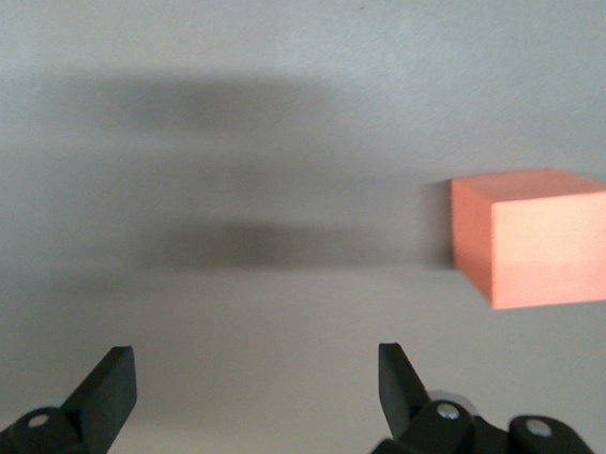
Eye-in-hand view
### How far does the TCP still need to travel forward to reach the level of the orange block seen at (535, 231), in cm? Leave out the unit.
4.6

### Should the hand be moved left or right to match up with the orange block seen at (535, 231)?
right

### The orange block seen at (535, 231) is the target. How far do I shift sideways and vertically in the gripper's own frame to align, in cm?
13.7 to the right, 3.8 up

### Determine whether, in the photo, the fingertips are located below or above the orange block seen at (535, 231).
below

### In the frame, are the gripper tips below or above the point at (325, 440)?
above

